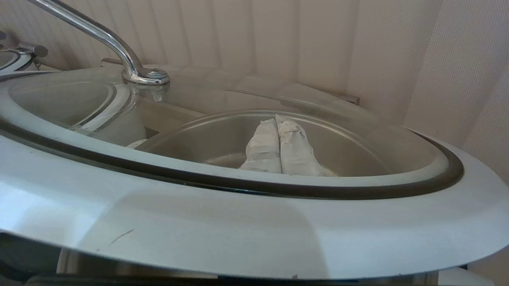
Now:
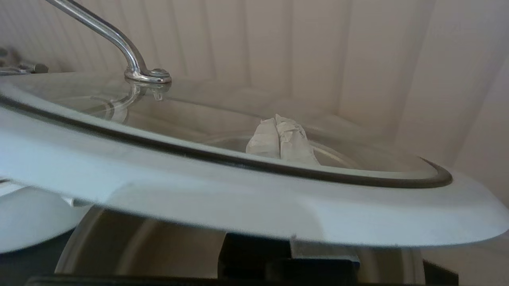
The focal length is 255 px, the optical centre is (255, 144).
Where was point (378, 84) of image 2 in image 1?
[391, 58]
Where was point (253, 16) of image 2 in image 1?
out of view
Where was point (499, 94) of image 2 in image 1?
out of view
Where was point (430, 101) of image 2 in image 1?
[445, 75]
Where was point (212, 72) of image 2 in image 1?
[216, 50]
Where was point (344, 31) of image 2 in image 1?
[356, 1]
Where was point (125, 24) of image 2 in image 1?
[126, 1]
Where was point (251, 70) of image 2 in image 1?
[257, 46]
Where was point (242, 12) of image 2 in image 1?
out of view
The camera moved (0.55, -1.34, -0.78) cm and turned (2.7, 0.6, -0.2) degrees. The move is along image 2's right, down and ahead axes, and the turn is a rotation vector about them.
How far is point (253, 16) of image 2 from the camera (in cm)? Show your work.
Same point in image 1: out of view, so can't triangulate
Depth by eye ≈ 35.5 cm
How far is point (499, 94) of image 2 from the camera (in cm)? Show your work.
Same point in image 1: out of view, so can't triangulate
Depth by eye ≈ 25.3 cm
